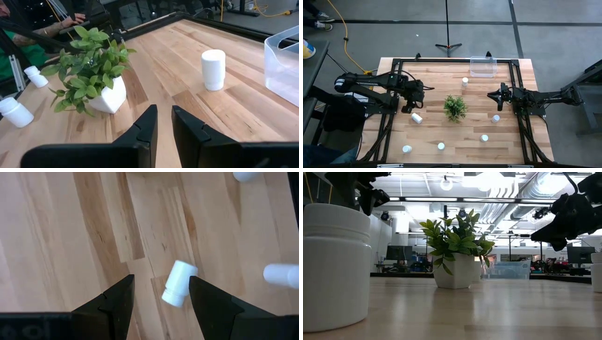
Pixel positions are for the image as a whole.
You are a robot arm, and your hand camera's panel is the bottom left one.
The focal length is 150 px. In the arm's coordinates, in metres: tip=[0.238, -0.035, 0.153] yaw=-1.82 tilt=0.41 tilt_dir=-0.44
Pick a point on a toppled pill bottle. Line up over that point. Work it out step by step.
Toppled pill bottle: pixel (179, 284)
Going straight down, the gripper lands at: (148, 272)
Error right in the picture ~ 0.048 m
Error up in the picture ~ -0.018 m
Picture right, in the arm's axes = (cos(yaw), sin(yaw)) = (cos(-1.82), sin(-1.82)) = (-0.247, -0.969)
Picture up, in the arm's axes = (-sin(yaw), cos(yaw)) = (0.969, -0.247)
Move = error right * picture right + error up * picture up = 0.048 * (-0.247, -0.969) + (-0.018) * (0.969, -0.247) = (-0.029, -0.042) m
New position = tip + move = (0.238, -0.035) + (-0.029, -0.042) = (0.209, -0.077) m
Length of the move = sqrt((-0.029)**2 + (-0.042)**2) = 0.051 m
Lined up before the move (within 0.02 m)? 0.051 >= 0.02, so no
